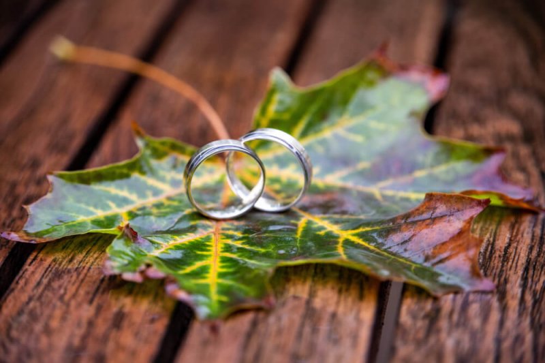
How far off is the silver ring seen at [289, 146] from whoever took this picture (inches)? About 8.4in.
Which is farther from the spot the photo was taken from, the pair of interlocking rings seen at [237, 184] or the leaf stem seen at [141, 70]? The leaf stem.
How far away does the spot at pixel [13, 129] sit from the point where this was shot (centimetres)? About 26.6cm.
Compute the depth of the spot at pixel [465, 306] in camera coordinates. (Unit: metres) About 0.201m.
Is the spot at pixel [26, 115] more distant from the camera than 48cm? No.
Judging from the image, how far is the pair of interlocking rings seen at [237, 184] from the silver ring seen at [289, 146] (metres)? About 0.022m.
